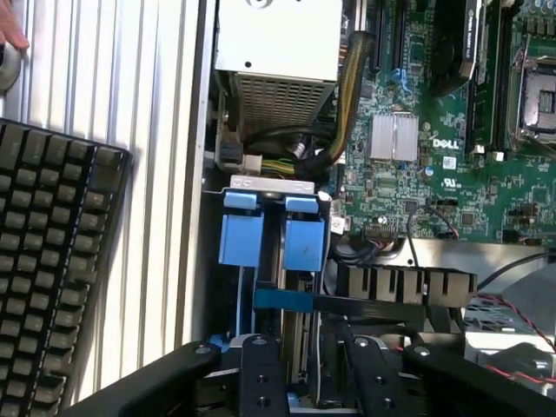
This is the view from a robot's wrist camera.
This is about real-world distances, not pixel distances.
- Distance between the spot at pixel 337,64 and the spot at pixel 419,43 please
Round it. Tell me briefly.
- ~21 centimeters
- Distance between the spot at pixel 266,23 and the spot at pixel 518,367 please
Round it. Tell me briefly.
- ~24 centimeters
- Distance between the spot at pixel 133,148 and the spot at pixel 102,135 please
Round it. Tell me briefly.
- ~3 centimeters
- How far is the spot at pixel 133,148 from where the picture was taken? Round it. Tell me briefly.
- Looks like 33 centimeters.
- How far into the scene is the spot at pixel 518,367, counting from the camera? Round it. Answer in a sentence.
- It's about 20 centimeters away.
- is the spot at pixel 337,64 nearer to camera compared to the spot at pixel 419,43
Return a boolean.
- true
